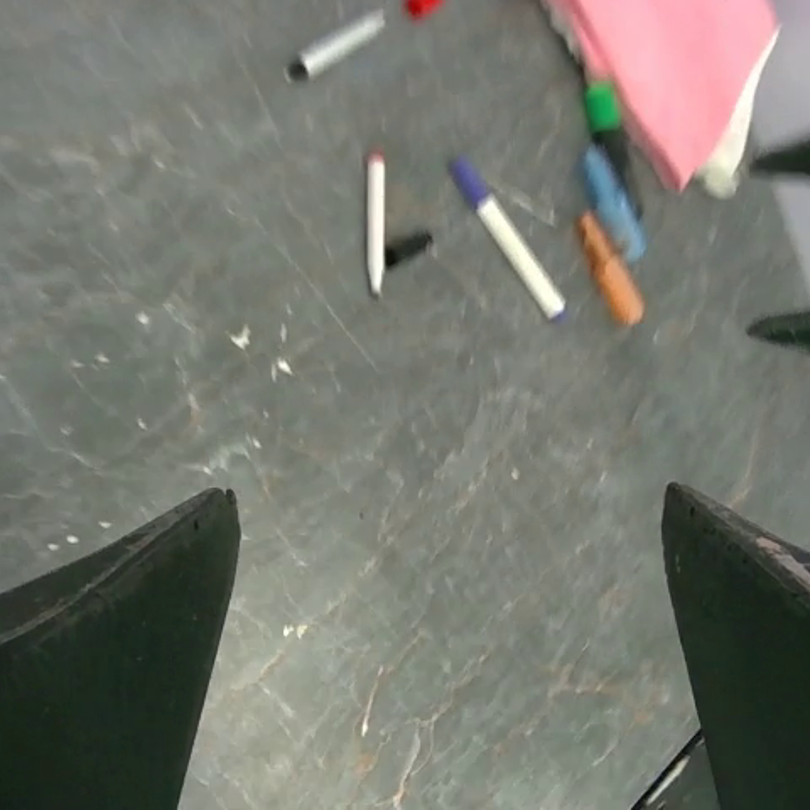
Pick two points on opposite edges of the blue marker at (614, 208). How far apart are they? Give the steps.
True size ≈ 8.6 cm
Edge pixels: (585, 152), (639, 256)
Apparent size = √((639 - 585)² + (256 - 152)²) = 117 px
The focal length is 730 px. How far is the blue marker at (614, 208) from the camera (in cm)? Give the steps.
Depth = focal length × true size / apparent size = 730 × 8.6 / 117 = 53.7 cm
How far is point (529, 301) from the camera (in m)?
0.483
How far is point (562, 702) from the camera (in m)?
0.439
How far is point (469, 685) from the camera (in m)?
0.400
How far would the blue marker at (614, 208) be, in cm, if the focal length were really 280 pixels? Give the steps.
Depth = focal length × true size / apparent size = 280 × 8.6 / 117 = 20.6 cm
